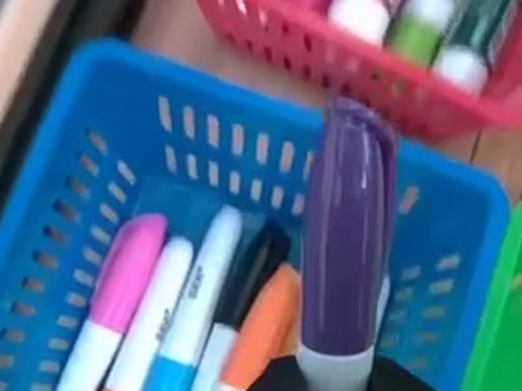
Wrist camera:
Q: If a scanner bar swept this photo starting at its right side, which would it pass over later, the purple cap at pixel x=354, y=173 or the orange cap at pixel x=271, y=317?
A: the orange cap
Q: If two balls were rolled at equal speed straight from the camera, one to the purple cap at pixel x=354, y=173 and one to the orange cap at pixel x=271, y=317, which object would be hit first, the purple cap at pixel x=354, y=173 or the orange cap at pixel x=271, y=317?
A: the purple cap
